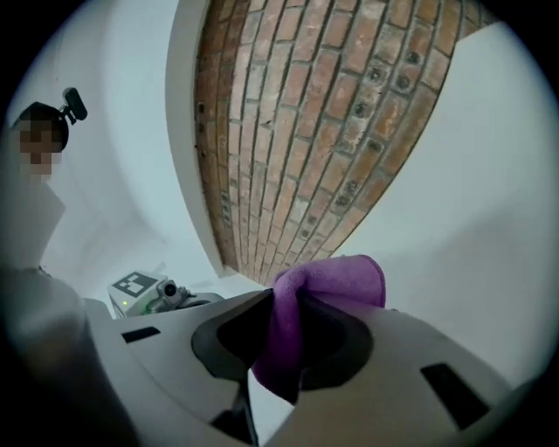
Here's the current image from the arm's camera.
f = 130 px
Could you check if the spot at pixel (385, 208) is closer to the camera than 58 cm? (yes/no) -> Yes.
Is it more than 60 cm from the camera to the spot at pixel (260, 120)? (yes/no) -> No.
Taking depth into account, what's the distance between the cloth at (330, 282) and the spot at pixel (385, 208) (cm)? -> 30.3 cm.
